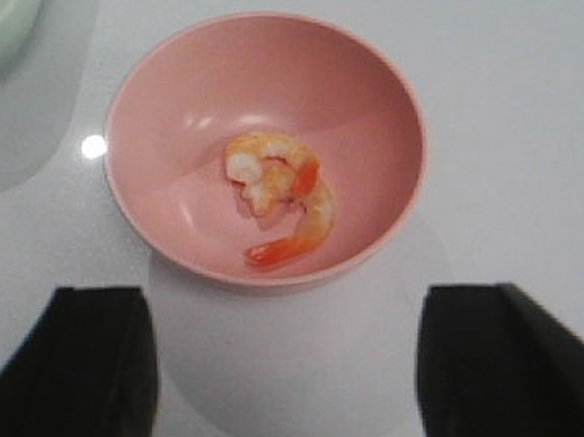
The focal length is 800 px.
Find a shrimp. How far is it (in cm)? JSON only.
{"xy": [317, 220], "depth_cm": 35.6}
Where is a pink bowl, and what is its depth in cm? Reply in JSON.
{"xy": [230, 75], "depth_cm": 37.9}
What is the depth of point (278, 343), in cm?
34.6
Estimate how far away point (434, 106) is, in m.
0.416
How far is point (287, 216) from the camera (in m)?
0.364
